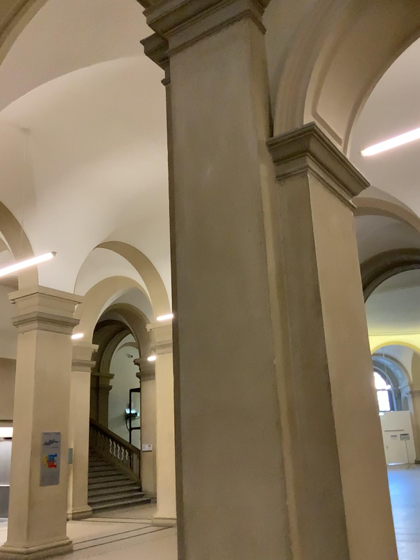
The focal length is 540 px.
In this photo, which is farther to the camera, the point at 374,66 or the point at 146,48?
the point at 146,48

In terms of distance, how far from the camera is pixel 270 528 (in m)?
2.22

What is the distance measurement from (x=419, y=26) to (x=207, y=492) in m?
2.84

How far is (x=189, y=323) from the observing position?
2701mm

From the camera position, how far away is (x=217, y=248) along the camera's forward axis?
8.84 ft

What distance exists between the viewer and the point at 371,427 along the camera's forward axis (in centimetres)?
262

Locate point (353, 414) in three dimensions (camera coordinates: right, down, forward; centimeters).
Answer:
(68, 64, 251)

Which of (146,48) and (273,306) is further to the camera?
(146,48)

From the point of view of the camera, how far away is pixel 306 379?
8.07 feet

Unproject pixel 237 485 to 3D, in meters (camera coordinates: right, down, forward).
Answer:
(0.12, 0.90, 2.34)

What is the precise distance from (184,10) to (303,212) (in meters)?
1.46

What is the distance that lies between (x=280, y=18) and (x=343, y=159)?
0.87m

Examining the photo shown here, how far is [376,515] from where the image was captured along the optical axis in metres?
2.53

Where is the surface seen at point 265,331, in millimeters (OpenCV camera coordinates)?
(253, 235, 2437)

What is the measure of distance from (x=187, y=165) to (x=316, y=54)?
0.89 m

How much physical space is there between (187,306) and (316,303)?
646mm

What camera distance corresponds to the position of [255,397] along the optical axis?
7.84 ft

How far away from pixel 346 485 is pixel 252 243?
1.17 m

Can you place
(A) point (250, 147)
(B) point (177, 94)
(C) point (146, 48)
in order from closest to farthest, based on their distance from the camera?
1. (A) point (250, 147)
2. (B) point (177, 94)
3. (C) point (146, 48)

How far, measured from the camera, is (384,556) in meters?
2.54

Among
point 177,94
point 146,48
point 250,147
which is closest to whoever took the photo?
point 250,147

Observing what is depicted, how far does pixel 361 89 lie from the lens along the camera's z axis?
324cm
